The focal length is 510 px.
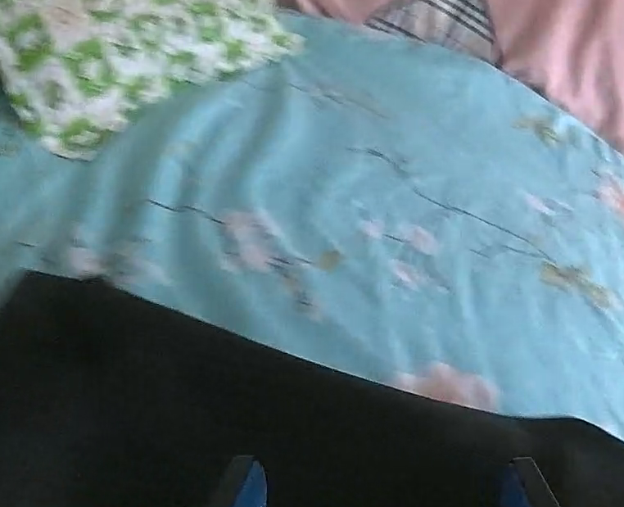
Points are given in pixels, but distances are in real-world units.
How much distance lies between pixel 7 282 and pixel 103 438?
13.7 centimetres

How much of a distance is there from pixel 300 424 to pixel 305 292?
0.396 feet

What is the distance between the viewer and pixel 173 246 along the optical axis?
29.4 cm

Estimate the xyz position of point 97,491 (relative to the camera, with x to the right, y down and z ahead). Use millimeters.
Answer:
(-74, 74, 143)

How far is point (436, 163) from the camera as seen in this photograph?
453 mm

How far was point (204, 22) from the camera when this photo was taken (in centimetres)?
44.9

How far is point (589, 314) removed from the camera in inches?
13.54

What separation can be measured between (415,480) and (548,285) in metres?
0.244

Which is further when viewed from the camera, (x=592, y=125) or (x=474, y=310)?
(x=592, y=125)

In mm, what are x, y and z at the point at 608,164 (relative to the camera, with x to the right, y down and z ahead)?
(367, -127, 557)

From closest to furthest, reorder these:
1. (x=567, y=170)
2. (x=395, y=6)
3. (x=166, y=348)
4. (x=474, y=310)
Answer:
(x=166, y=348) < (x=474, y=310) < (x=567, y=170) < (x=395, y=6)

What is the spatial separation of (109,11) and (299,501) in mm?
393

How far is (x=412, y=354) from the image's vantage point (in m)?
0.275

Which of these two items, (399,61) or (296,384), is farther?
(399,61)

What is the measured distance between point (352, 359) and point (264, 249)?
0.307 ft

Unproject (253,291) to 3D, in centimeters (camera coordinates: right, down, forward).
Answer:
(-3.3, 2.1, 28.3)

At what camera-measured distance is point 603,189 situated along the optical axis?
524 mm

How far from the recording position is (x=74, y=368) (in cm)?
16.7

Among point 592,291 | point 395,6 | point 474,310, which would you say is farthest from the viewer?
point 395,6

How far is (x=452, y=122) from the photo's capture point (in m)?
0.527

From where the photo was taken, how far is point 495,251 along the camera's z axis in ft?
1.231

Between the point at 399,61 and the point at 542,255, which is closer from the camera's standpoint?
the point at 542,255

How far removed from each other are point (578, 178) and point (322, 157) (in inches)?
12.50
